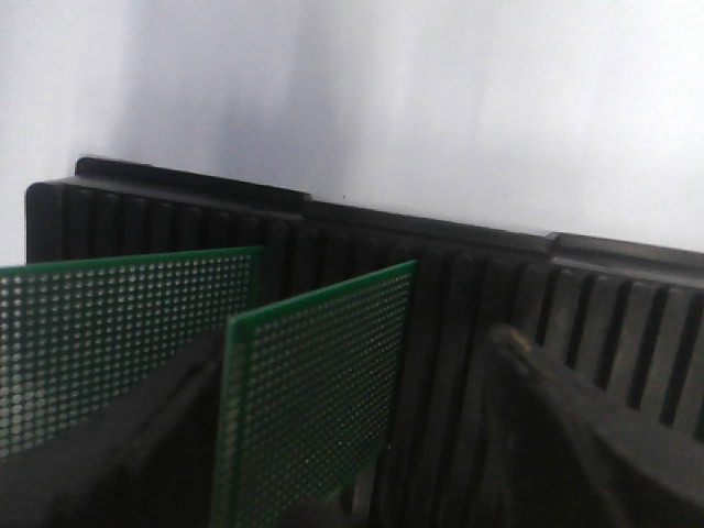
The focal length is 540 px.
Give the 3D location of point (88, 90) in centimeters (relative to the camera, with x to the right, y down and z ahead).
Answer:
(-9.6, -5.5, 19.9)

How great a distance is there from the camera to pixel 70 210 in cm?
16.4

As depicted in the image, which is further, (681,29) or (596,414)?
(681,29)

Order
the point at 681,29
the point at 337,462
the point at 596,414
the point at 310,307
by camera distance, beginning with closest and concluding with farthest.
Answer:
the point at 596,414 < the point at 310,307 < the point at 337,462 < the point at 681,29

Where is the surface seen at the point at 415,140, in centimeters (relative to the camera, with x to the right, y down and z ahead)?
(2.1, -3.4, 18.2)

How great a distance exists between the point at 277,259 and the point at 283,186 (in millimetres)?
42

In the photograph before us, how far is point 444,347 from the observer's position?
15.2 cm

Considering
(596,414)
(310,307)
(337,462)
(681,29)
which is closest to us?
(596,414)

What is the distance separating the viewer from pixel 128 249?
16.3 centimetres

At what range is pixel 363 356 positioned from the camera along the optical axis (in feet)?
0.449

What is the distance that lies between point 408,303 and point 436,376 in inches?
0.87

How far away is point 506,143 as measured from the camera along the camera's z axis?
17.8 cm

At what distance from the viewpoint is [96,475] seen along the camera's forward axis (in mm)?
89

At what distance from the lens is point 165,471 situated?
8.9 cm

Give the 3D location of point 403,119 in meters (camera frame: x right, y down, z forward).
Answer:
(0.017, -0.041, 0.182)

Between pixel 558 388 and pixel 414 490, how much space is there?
0.083m

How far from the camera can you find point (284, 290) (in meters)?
0.157

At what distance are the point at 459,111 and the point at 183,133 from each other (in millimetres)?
97

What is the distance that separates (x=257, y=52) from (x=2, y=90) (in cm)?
9.9

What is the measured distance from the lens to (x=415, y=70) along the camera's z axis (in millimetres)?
181

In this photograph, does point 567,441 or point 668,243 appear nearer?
point 567,441

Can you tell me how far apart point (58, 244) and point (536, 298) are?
14.0 centimetres

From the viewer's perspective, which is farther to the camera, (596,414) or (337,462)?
(337,462)
